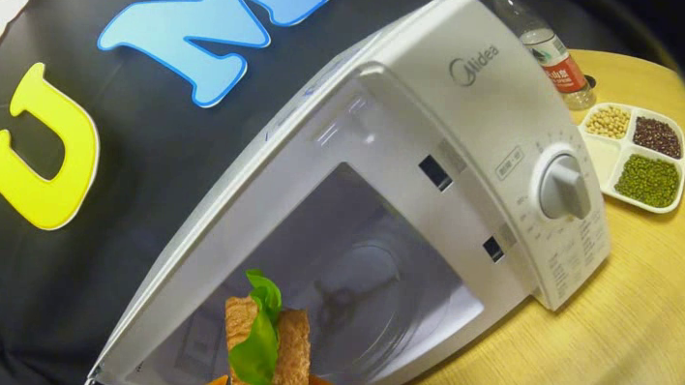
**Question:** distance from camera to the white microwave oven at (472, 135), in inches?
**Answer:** Maybe 5.2 inches.

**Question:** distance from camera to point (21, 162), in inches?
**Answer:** Maybe 13.8 inches.

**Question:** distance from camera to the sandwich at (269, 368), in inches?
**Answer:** Maybe 4.1 inches.

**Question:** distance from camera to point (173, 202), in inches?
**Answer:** Maybe 17.3 inches.

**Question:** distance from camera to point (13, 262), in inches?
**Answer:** Maybe 14.2 inches.

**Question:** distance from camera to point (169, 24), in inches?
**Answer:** Maybe 15.1 inches.

